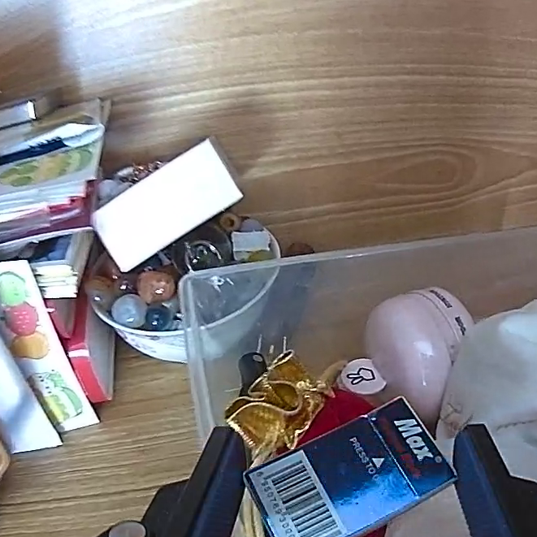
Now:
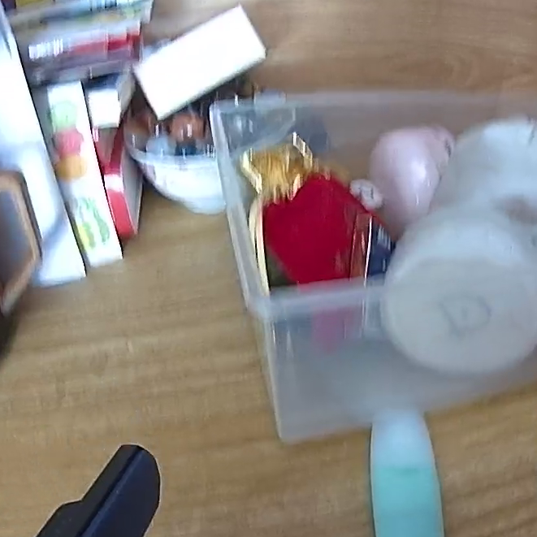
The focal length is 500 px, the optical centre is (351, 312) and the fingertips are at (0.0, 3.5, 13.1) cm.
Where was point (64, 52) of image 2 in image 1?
out of view
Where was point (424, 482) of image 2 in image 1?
out of view
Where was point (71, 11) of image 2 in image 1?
[9, 155]
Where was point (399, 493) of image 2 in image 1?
out of view
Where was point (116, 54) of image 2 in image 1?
[62, 218]
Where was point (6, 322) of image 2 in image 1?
out of view
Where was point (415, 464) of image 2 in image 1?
out of view
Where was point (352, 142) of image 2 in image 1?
[344, 294]
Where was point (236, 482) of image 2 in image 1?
out of view
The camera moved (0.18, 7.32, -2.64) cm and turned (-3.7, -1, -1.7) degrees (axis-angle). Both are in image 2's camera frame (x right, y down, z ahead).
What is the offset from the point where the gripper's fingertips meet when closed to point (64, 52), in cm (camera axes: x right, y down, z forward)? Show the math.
In image 1: out of view, so can't triangulate
Estimated depth: about 18.4 cm
Right of the camera: about -13.6 cm
Down from the camera: about -12.3 cm
Offset = (right, down, depth) - fingertips = (-13.6, -12.3, 18.4) - (0.0, 3.5, 13.1) = (-13.6, -15.8, 5.3) cm
Would closing now pinch that exact spot? no
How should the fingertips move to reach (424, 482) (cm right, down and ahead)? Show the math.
In image 1: out of view, so can't triangulate
Estimated depth: about 17.0 cm
Right of the camera: about 2.6 cm
Down from the camera: about 6.1 cm
Offset = (right, down, depth) - fingertips = (2.6, 6.1, 17.0) - (0.0, 3.5, 13.1) = (2.6, 2.6, 3.9) cm
Would closing now pinch that exact spot? no
